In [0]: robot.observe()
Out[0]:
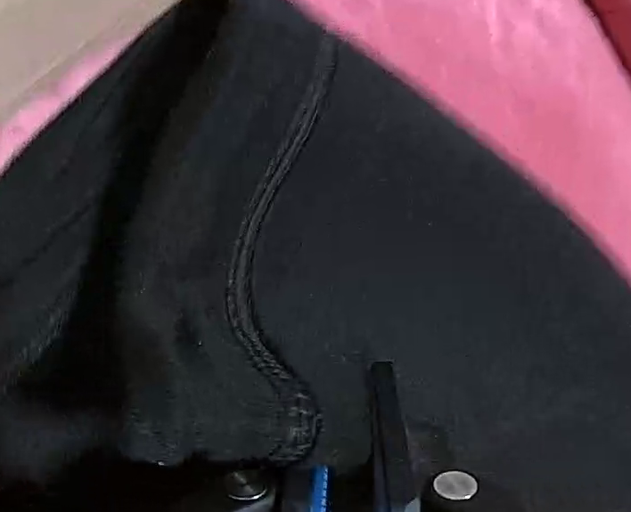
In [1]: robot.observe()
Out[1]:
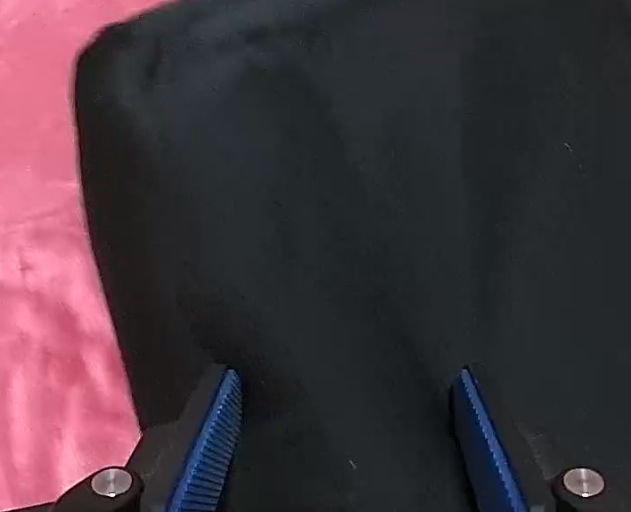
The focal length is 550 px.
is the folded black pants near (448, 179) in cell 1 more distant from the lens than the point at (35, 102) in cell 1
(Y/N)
N
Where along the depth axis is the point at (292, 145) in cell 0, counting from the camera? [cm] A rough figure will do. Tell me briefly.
The point at (292, 145) in cell 0 sits about 17 centimeters away.
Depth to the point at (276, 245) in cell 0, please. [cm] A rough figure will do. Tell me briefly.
About 16 centimeters from the camera.
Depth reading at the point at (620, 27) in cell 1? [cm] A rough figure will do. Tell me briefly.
Somewhere near 22 centimeters.
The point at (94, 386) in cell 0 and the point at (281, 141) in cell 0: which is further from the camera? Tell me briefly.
The point at (281, 141) in cell 0 sits farther back.
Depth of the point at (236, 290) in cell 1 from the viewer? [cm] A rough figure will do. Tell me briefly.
The camera is 15 centimeters from the point at (236, 290) in cell 1.
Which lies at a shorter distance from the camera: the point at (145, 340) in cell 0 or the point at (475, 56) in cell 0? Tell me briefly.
That's the point at (145, 340) in cell 0.
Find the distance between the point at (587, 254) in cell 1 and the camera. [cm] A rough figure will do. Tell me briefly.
Somewhere near 15 centimeters.
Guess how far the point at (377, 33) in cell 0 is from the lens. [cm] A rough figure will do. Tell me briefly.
Maybe 27 centimeters.
